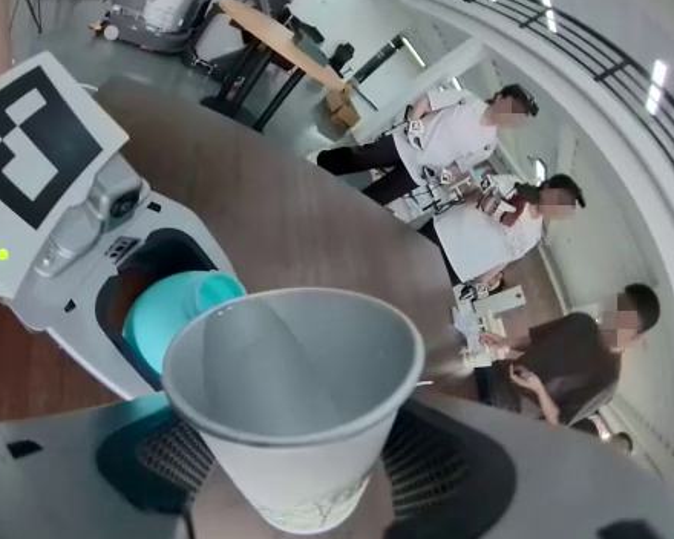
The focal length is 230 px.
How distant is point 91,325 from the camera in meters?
0.074

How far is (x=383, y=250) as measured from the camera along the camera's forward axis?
574 millimetres

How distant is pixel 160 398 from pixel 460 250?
58.58 inches

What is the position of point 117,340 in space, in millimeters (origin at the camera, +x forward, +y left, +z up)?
(87, 117, -39)

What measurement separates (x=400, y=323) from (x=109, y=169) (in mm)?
146

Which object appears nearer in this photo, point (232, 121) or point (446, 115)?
point (232, 121)

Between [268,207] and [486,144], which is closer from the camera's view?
[268,207]

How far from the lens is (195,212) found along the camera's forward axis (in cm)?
24.0

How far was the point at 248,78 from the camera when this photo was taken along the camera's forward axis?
3.959 ft

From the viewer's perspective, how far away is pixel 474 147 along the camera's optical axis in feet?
4.256

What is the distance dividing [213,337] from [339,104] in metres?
3.922

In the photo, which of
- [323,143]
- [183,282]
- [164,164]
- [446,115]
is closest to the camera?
[183,282]

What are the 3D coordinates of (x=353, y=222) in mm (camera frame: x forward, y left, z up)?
(511, -37, 104)

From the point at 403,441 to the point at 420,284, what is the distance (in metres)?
0.654

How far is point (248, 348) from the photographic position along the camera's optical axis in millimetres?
78

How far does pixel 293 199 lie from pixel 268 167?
7.2 cm

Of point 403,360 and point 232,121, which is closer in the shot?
point 403,360

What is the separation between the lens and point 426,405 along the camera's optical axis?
0.065 meters

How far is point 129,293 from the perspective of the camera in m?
0.157

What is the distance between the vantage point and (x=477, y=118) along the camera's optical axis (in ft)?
3.875

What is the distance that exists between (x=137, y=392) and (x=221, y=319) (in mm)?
81

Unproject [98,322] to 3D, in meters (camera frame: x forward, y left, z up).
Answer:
(0.078, 0.120, -0.027)

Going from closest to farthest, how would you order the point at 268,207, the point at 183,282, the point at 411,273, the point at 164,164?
the point at 183,282 → the point at 164,164 → the point at 268,207 → the point at 411,273
